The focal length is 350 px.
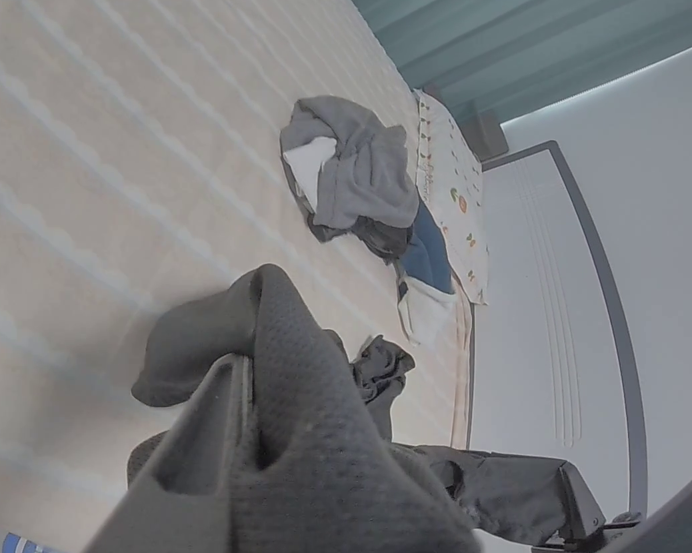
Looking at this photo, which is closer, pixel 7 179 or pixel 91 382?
pixel 7 179

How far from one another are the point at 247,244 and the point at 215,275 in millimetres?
61

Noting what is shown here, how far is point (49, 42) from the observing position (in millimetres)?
181

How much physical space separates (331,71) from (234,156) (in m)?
0.425

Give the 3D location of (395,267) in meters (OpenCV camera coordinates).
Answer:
(0.100, -0.017, 0.731)

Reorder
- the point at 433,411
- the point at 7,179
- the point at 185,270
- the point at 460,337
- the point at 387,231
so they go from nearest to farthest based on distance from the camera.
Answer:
the point at 7,179, the point at 185,270, the point at 387,231, the point at 433,411, the point at 460,337

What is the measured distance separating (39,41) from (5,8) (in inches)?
1.88

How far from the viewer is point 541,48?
129.7 centimetres

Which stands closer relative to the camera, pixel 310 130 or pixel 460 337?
pixel 310 130

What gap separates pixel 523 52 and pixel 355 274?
1.468m

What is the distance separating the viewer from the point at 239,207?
37.6 centimetres

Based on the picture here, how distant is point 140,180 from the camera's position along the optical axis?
0.269m

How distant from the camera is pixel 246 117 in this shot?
404mm

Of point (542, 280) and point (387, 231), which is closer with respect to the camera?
point (387, 231)

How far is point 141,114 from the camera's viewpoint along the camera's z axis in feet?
0.885

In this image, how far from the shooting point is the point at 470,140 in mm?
1529

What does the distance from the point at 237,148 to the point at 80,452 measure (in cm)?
35.1

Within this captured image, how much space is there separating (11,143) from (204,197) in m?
0.196

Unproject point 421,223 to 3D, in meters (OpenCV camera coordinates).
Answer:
(0.145, -0.096, 0.664)

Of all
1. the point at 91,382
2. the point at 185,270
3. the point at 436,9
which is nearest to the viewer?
the point at 91,382

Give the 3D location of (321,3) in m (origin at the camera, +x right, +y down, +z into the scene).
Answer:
(-0.029, -0.695, 0.717)

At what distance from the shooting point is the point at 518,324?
101.9 cm

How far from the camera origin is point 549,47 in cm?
128.3
